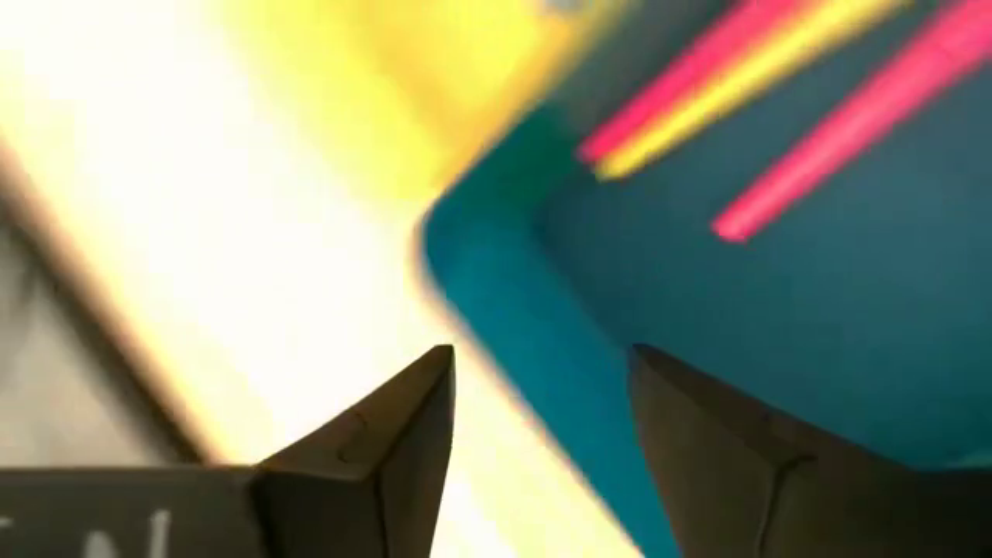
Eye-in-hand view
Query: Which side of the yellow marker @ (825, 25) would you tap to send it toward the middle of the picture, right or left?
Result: right
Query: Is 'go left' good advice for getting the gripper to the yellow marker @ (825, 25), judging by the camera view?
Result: no
